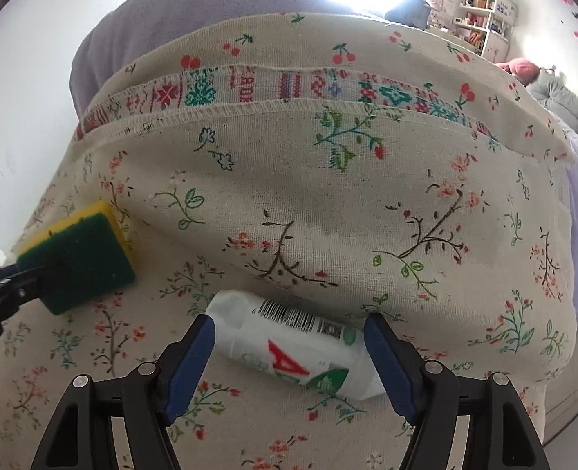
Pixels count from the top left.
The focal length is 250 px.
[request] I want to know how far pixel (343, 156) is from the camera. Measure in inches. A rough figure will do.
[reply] 4 in.
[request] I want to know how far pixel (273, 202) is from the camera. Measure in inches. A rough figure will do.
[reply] 5 in.
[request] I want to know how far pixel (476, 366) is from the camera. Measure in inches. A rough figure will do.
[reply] 5 in.
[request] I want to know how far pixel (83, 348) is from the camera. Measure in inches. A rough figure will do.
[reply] 5 in.
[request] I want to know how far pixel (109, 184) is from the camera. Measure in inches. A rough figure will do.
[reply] 5 in.
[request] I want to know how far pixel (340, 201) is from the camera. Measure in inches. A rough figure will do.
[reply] 4 in.
